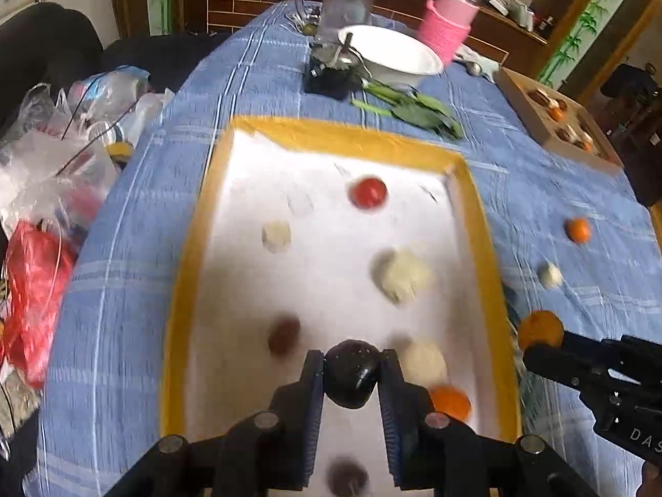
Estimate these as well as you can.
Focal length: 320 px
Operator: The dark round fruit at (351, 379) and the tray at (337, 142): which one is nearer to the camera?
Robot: The dark round fruit, by the look of it.
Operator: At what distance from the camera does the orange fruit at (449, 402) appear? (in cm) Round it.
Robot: Roughly 20 cm from the viewpoint.
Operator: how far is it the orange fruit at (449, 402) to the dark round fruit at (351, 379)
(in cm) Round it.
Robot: Somewhere around 12 cm.
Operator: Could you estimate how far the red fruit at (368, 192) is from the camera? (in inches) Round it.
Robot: Somewhere near 10 in.
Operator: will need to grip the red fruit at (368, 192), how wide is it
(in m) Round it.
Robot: Something like 0.03 m.
